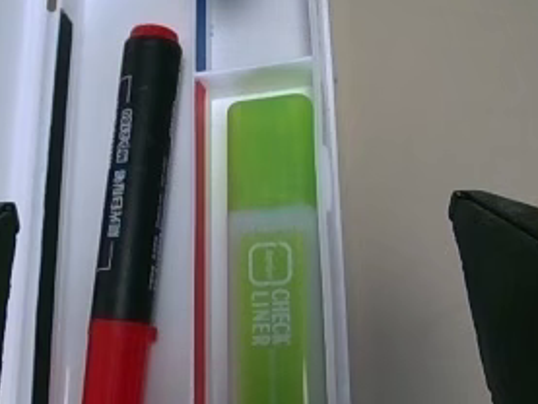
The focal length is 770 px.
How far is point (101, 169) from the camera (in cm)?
24.8
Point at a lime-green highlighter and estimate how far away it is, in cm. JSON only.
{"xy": [276, 331], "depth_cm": 21.6}
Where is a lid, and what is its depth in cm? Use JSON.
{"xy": [270, 136], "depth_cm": 23.2}
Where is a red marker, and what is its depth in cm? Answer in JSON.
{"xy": [121, 331], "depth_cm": 21.9}
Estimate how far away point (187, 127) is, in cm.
24.4
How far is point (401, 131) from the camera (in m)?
0.227
